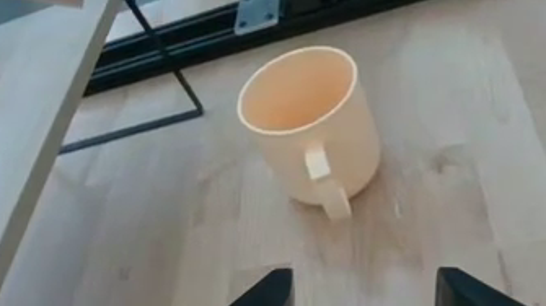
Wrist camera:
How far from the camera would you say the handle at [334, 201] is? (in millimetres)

341 millimetres

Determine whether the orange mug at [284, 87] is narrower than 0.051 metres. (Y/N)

N

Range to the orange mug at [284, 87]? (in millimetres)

392 millimetres

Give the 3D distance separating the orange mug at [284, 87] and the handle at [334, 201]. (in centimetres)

10.5 centimetres

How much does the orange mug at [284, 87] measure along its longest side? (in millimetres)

113 millimetres

